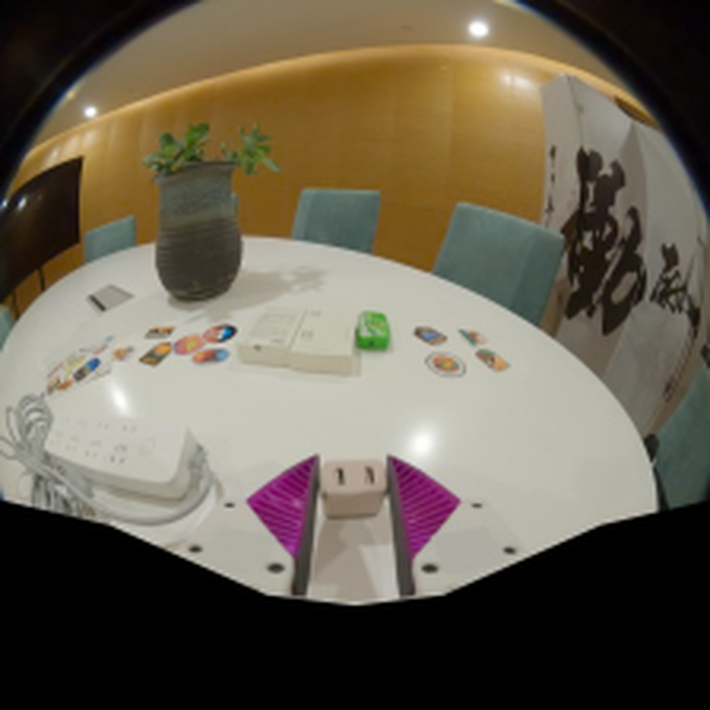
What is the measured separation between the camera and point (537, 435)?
0.261m

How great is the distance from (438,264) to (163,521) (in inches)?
46.00

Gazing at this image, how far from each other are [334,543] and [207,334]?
1.175 feet

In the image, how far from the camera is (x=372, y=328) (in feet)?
1.298

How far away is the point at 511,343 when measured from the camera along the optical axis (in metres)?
0.435

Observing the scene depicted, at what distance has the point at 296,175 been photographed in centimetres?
228.4

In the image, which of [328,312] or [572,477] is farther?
[328,312]

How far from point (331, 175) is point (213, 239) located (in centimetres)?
232.2

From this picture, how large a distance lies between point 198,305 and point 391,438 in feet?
1.473

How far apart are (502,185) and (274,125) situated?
2221mm

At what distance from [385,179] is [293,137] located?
1.048 meters

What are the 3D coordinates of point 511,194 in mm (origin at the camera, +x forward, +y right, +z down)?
(1618, 1209, -1229)

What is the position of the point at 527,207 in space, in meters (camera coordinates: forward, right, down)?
(1.592, 1.323, -1.124)

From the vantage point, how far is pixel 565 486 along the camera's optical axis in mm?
197

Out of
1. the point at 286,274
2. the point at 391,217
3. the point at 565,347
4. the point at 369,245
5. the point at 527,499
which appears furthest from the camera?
the point at 391,217

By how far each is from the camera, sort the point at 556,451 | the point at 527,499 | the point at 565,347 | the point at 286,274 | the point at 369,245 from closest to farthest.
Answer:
the point at 527,499
the point at 556,451
the point at 286,274
the point at 565,347
the point at 369,245

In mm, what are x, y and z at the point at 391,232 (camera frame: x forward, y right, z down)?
(2338, 326, -1096)

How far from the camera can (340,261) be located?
768 millimetres

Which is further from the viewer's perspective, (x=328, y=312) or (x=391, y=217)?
(x=391, y=217)

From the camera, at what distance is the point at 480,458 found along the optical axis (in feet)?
0.785

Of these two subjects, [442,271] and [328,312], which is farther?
[442,271]

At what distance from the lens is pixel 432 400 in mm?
307

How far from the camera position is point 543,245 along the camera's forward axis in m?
0.718
